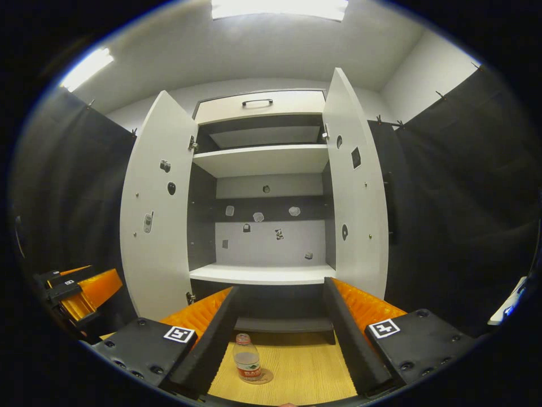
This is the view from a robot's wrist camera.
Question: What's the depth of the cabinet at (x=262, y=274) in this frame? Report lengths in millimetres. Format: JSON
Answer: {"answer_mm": 604}

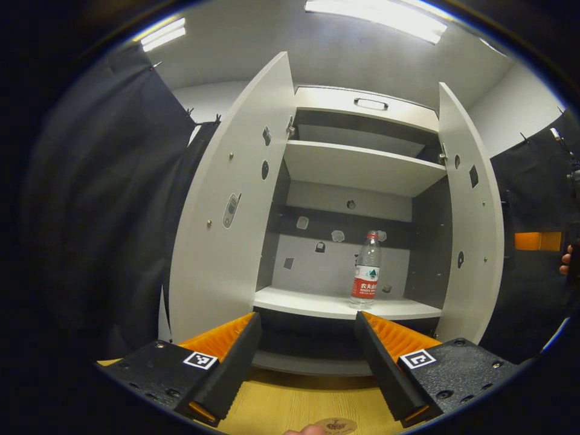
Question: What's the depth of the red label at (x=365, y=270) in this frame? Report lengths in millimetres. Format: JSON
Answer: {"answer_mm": 431}

